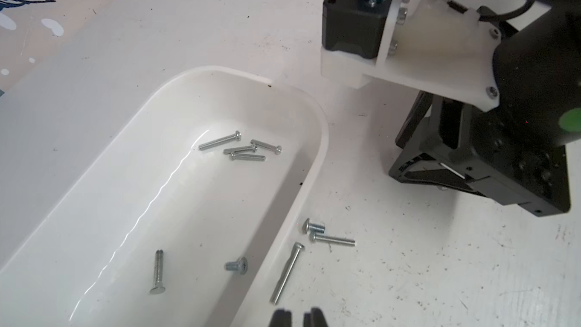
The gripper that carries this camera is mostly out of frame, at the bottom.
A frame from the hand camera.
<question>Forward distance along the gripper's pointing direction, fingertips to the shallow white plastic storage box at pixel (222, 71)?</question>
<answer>0.191 metres</answer>
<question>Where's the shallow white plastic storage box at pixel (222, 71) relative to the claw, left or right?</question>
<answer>left</answer>
